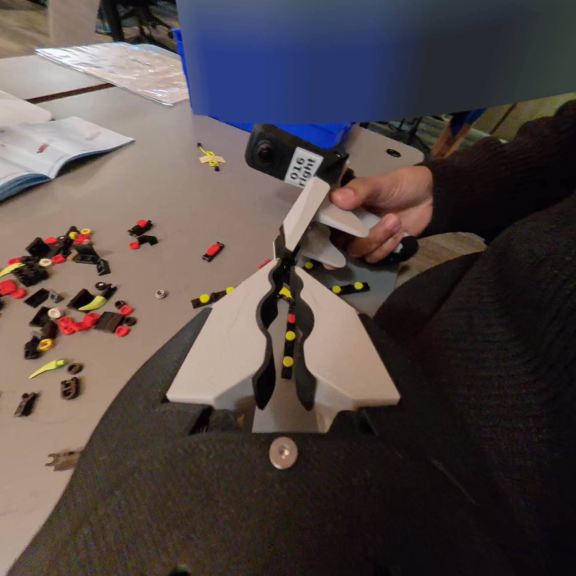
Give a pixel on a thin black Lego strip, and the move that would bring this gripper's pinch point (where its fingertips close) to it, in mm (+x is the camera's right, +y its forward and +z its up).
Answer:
(288, 343), offset (1, 55, -62)

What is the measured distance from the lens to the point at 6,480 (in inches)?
5.32

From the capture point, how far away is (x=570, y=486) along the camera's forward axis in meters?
0.102

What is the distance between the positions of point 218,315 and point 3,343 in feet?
0.648

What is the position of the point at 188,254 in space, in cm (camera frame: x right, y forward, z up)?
(-10.4, 25.4, 3.5)

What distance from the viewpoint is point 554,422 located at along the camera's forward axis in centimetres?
11.9

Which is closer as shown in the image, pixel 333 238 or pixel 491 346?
pixel 491 346

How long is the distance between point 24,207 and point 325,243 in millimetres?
309

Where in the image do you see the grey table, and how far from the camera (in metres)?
(156, 202), 0.289 metres

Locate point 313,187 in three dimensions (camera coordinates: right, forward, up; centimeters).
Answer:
(1.8, 16.9, 7.0)

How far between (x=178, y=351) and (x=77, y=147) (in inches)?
14.96

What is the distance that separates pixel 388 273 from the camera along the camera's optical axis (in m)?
0.299

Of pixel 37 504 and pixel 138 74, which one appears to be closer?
pixel 37 504

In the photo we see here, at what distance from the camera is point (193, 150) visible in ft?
1.223

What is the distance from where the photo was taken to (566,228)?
0.150 m

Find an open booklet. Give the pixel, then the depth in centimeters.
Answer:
[46, 149], 28.8 centimeters

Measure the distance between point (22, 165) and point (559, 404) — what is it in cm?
51.0

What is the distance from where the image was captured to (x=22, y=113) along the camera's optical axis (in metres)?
0.337

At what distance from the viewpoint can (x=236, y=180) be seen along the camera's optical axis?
0.348 metres

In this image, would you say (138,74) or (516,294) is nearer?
(516,294)
